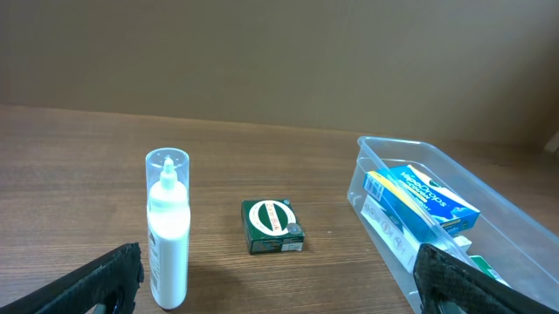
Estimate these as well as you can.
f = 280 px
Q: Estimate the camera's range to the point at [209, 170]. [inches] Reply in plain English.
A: Roughly 17.3 inches from the viewpoint.
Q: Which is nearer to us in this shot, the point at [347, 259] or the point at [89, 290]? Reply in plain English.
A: the point at [89, 290]
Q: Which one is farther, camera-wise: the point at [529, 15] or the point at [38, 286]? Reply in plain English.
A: The point at [529, 15].
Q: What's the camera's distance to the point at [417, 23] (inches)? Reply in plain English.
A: The depth is 22.4 inches.
